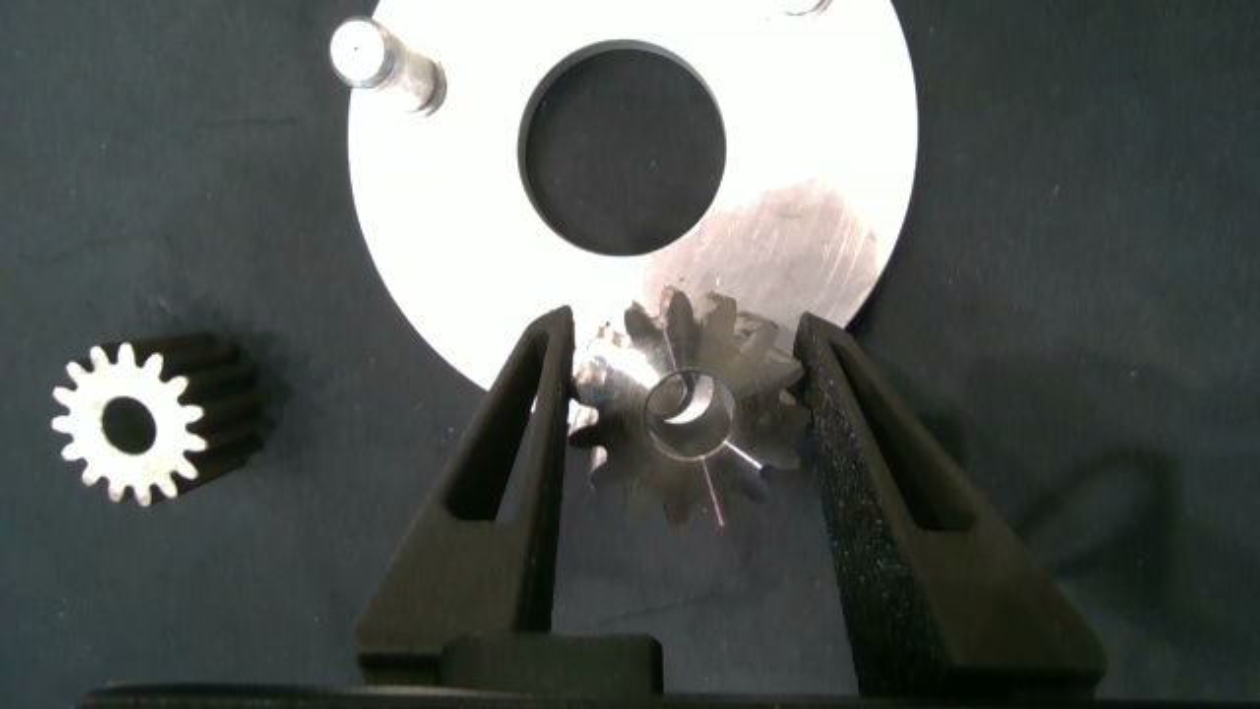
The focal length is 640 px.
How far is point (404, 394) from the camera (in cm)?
17.4
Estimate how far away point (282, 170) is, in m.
0.168
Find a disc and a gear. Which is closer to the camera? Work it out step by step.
Disc: at (802, 69), depth ≈ 14.5 cm
Gear: at (690, 420), depth ≈ 11.5 cm
Depths: 11.5 < 14.5
Closer to the camera: gear
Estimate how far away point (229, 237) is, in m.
0.173
